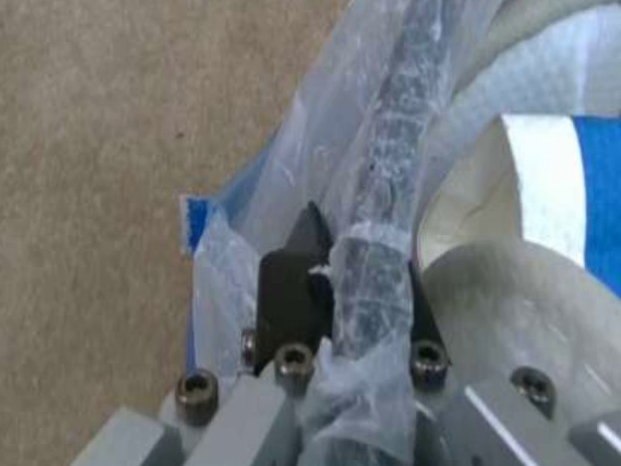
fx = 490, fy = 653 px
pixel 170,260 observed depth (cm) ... 41
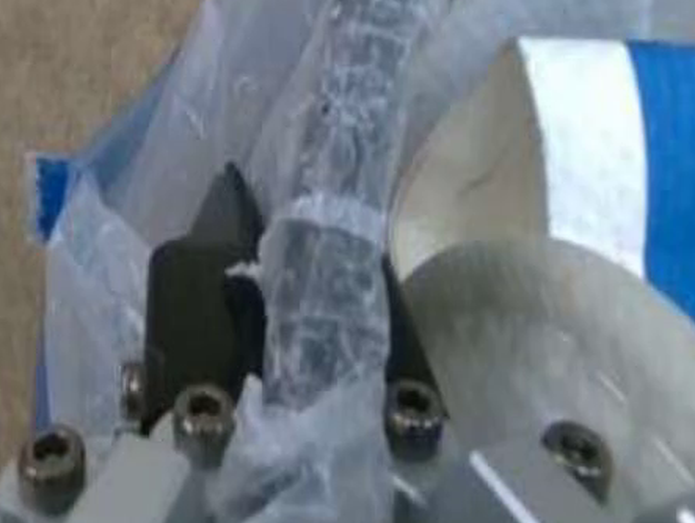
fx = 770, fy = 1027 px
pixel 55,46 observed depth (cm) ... 46
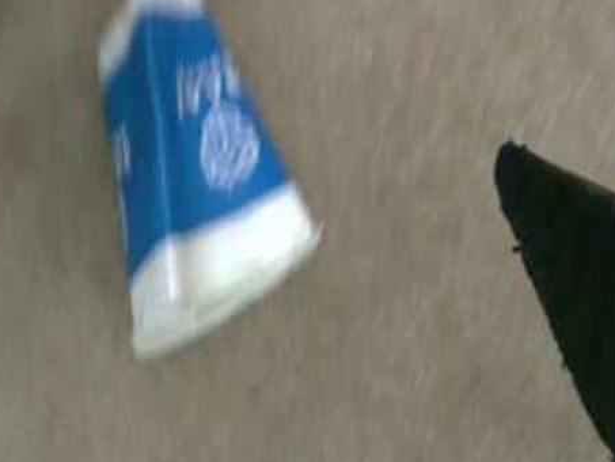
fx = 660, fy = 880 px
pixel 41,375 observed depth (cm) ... 30
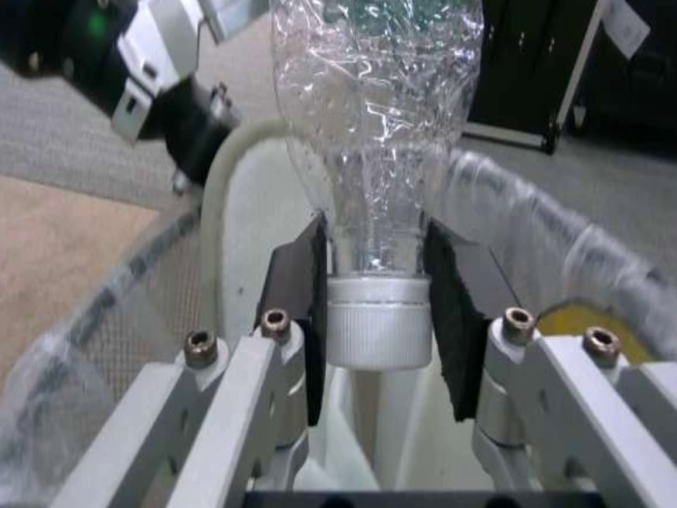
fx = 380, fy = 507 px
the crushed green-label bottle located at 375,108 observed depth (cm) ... 12
